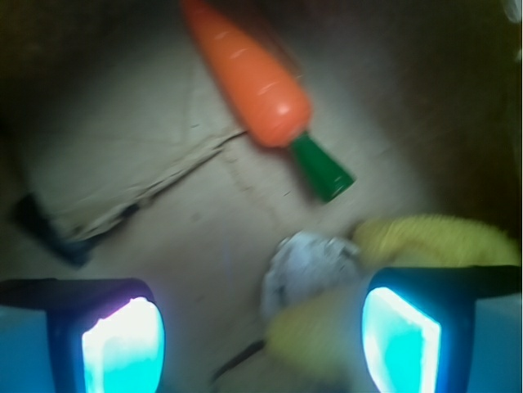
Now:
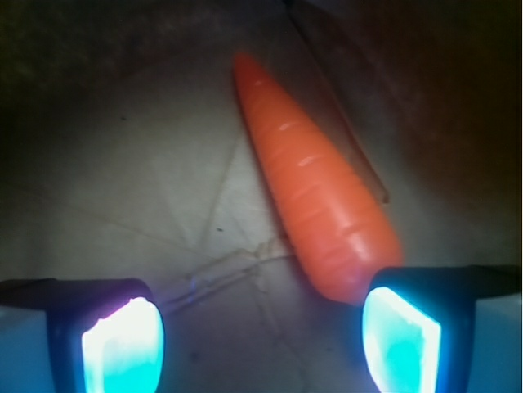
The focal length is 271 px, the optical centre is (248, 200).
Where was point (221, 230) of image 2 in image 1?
[195, 126]
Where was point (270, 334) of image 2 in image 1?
[241, 188]
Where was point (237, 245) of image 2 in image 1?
[207, 134]
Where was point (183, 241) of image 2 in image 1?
[171, 138]
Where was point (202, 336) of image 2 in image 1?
[197, 197]
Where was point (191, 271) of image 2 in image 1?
[181, 157]
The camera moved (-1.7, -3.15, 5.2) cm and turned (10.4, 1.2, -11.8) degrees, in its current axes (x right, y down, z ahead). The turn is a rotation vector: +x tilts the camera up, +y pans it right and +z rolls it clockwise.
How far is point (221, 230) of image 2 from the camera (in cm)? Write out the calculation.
Match in image 1: (195, 126)
Lens distortion: small
With the camera's turn undone = (195, 126) rotated by (-10.4, -1.2, 11.8) degrees = (202, 167)
Parallax in y = 167 - 230 = -63 px
Pixels from centre = 167 - 200 = -33 px
Depth = (focal length * move down - pixels from centre * move ahead) / parallax = (271 * (-3.15) - (-33) * 5.2) / (-63) = (-853.65 - (-171.6)) / (-63) = -682.05 / (-63) = 10.8 cm
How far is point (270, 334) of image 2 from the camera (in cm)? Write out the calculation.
Match in image 1: (241, 188)
Lens distortion: small
With the camera's turn undone = (241, 188) rotated by (-10.4, -1.2, 11.8) degrees = (233, 235)
Parallax in y = 235 - 334 = -99 px
Pixels from centre = 235 - 200 = 35 px
Depth = (focal length * move down - pixels from centre * move ahead) / parallax = (271 * (-3.15) - 35 * 5.2) / (-99) = (-853.65 - 182) / (-99) = -1035.65 / (-99) = 10.5 cm
